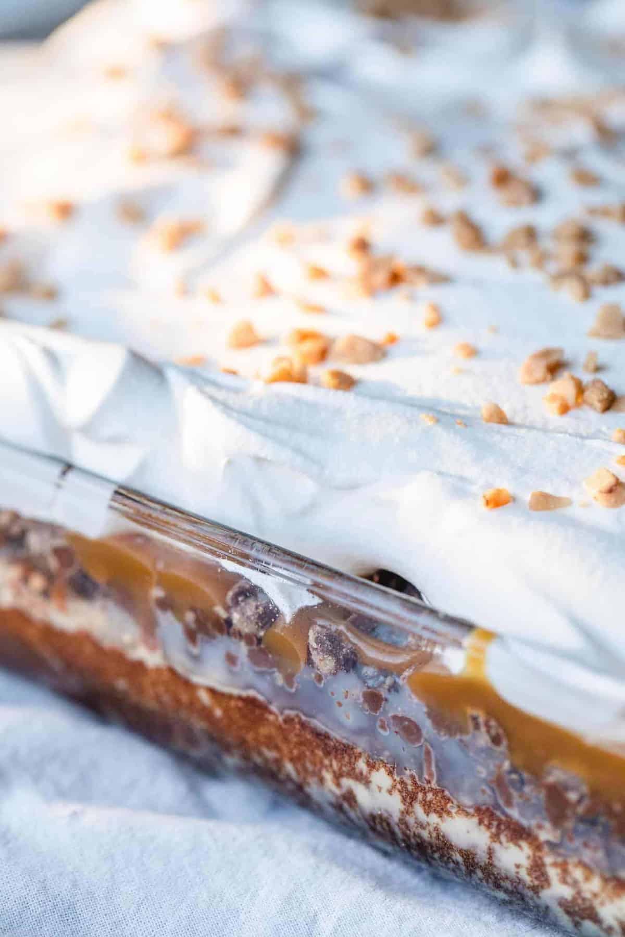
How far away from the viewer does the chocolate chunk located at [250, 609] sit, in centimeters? approximately 35.4 cm
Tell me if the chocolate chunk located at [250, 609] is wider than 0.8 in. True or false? false
